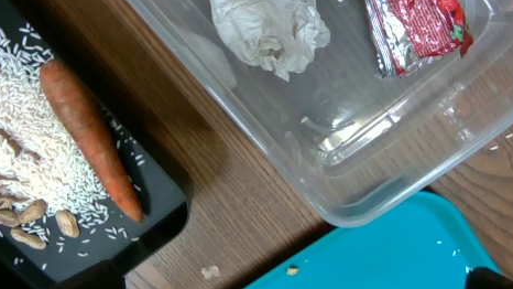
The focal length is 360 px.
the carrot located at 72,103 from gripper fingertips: 21.4cm.
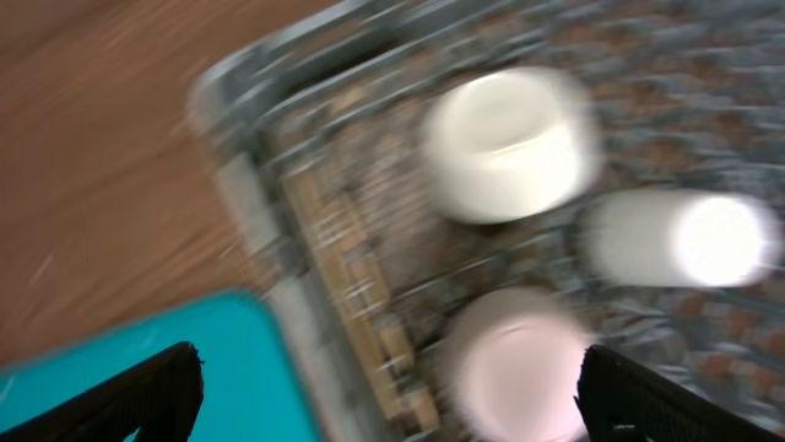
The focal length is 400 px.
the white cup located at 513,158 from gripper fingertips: 18.6cm.
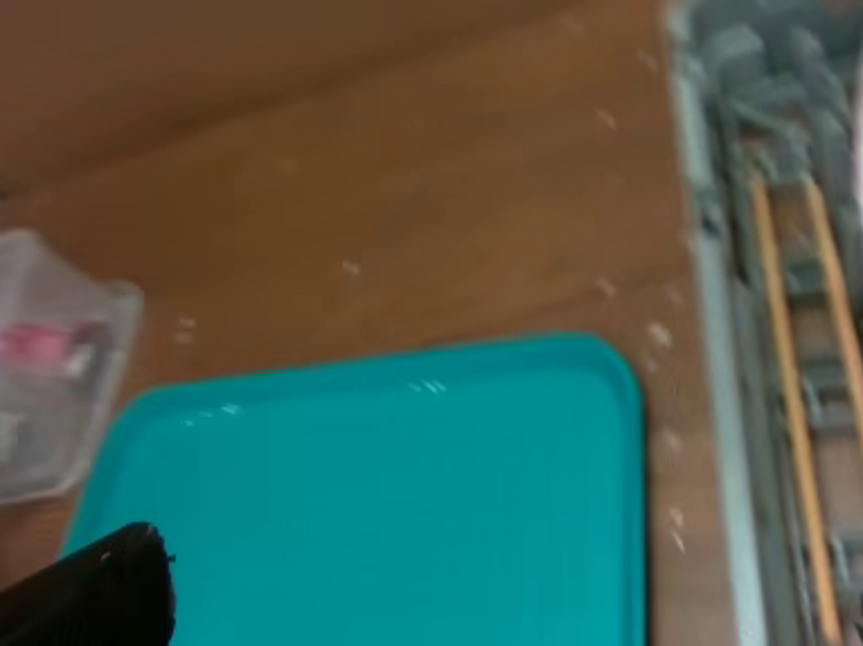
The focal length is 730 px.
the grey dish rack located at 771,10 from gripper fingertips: 37.8cm.
